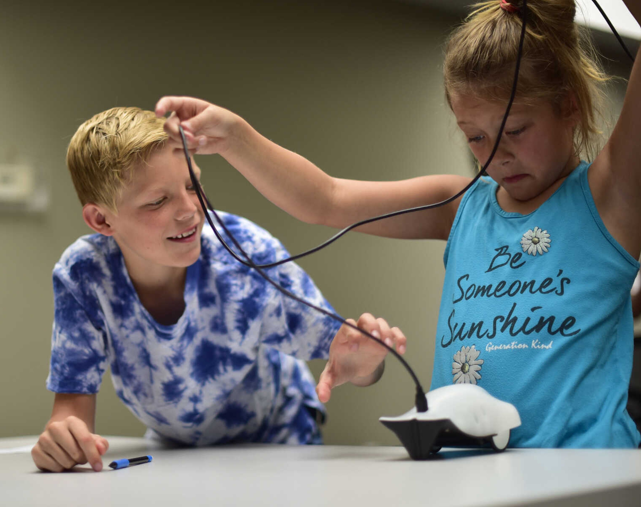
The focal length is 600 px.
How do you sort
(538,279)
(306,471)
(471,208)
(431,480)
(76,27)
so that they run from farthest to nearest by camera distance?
(76,27), (471,208), (538,279), (306,471), (431,480)

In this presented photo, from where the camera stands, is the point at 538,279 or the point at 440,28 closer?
the point at 538,279

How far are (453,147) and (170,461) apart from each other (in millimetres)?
1813

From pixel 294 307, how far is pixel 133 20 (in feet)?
4.09

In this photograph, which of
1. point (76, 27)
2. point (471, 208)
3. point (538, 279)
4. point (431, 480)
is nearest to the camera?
point (431, 480)

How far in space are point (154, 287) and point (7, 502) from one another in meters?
0.61

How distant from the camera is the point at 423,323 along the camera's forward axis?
7.15ft

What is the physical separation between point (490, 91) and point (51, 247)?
1408mm

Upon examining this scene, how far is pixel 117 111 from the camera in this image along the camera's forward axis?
101 cm

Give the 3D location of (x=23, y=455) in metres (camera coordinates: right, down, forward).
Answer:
(-0.42, 0.28, 0.84)

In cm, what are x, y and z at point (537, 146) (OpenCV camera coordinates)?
(27, -13, 74)

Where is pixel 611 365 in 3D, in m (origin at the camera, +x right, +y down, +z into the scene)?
(0.33, 0.13, 0.68)

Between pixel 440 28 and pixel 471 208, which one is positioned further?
pixel 440 28

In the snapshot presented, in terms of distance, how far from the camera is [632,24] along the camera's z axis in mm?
1311

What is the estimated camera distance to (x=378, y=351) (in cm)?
70

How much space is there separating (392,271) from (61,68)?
4.10 ft

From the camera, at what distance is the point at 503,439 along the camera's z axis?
54 cm

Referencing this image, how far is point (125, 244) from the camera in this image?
3.21ft

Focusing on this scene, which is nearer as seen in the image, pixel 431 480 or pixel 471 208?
pixel 431 480

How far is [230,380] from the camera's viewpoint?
3.24 ft

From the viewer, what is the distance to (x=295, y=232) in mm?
2021

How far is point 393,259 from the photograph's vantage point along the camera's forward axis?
2.16 m

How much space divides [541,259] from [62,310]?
2.22ft
